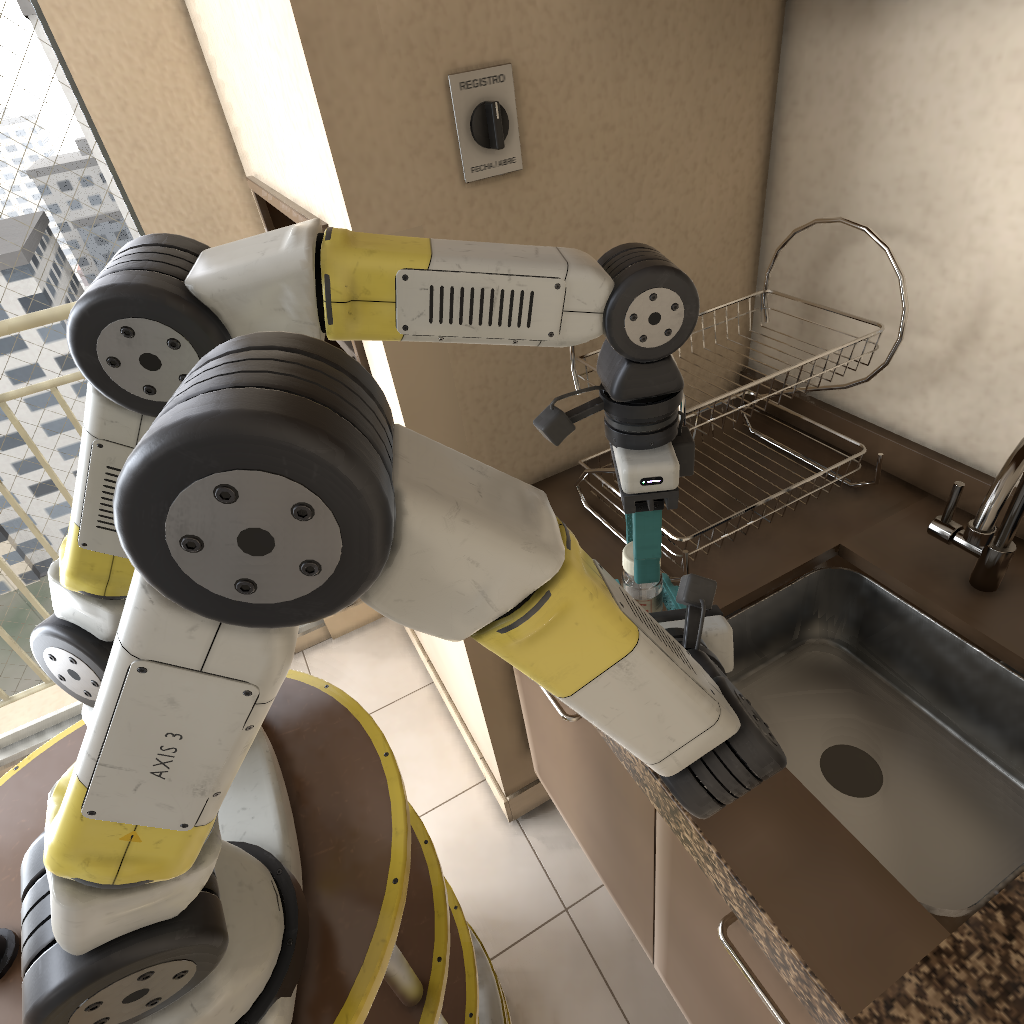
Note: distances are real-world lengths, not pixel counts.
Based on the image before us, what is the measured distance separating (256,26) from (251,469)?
819 mm

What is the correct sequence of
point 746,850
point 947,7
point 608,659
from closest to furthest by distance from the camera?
point 608,659 → point 746,850 → point 947,7

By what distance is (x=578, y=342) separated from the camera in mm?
470

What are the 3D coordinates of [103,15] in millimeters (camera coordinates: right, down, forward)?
(-751, -912, 1159)

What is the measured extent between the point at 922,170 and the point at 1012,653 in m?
0.580

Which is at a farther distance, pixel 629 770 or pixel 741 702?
pixel 629 770

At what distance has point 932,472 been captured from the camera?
2.924 ft

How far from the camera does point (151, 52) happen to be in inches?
47.80

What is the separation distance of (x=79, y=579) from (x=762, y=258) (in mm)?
1045

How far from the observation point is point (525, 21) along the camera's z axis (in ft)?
2.324

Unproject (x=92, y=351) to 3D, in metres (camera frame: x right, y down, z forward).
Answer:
(-0.275, -0.105, 0.414)

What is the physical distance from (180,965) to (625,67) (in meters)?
1.002

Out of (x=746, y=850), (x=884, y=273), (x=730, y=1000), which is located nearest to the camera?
(x=746, y=850)

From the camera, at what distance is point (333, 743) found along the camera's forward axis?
2.539 ft

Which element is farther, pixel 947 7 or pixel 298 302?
pixel 947 7

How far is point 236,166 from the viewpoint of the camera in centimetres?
136.7

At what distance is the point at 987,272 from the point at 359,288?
75.6 cm

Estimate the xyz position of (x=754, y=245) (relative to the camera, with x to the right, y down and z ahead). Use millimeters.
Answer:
(394, -433, 1025)

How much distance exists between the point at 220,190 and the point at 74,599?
1136mm

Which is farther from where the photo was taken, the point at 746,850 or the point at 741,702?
the point at 746,850

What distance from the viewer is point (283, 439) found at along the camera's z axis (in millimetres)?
220

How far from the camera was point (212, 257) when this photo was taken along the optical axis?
1.419 feet

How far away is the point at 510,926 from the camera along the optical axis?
139.1 centimetres
